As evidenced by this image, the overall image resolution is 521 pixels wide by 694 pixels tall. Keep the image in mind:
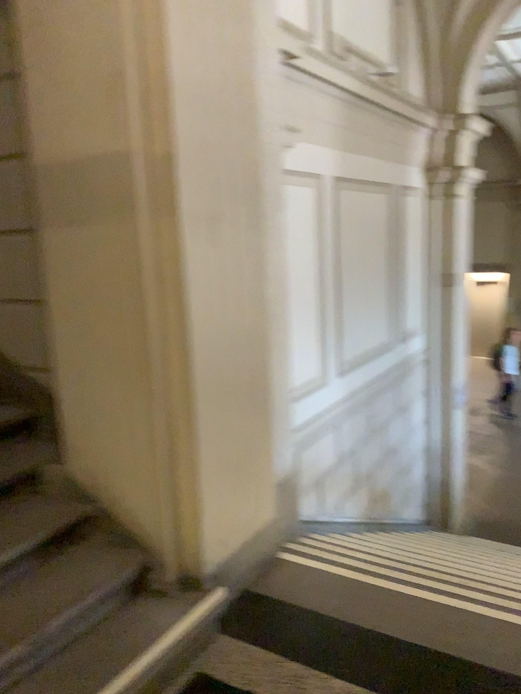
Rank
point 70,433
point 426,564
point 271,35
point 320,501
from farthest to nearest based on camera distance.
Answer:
point 320,501, point 426,564, point 271,35, point 70,433

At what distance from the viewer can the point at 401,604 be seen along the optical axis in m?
2.31

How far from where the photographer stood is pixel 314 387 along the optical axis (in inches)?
157

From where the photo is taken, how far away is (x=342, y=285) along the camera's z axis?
169 inches

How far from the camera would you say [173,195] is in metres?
2.05

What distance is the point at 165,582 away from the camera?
2.29m

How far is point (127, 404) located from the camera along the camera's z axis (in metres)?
2.21

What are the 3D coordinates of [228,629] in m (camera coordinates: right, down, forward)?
(-0.13, 1.10, 2.25)

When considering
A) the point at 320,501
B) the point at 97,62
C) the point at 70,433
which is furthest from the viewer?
the point at 320,501

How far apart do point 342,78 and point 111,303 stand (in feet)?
8.64

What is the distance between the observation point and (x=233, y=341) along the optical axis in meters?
2.35

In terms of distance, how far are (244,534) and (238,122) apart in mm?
1711

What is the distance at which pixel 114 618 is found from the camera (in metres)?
2.13

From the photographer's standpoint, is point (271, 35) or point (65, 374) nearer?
point (65, 374)

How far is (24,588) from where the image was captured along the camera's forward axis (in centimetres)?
210

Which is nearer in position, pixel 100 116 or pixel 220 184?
pixel 100 116

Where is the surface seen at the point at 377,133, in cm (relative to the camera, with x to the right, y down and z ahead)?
(95, -175, 478)

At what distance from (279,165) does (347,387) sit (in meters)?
2.04

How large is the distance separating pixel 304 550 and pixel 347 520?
1.82 m

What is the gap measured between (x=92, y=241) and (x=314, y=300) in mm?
1992

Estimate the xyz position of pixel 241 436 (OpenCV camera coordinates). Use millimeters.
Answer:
(-84, 386, 2449)

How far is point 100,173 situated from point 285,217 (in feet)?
4.22

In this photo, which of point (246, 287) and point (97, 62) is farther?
point (246, 287)
